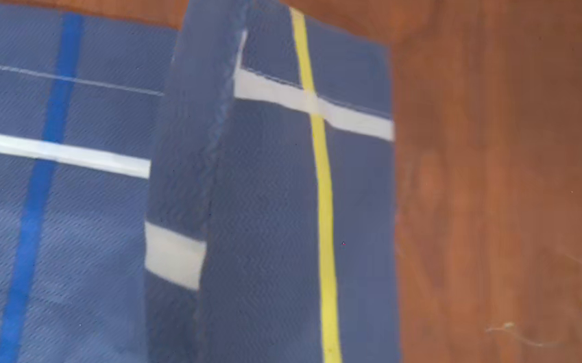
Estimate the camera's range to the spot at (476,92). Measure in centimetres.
24 centimetres
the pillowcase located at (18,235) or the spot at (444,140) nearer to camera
the pillowcase located at (18,235)
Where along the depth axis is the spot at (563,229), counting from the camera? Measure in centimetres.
24 centimetres
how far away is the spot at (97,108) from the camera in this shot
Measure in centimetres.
20 centimetres
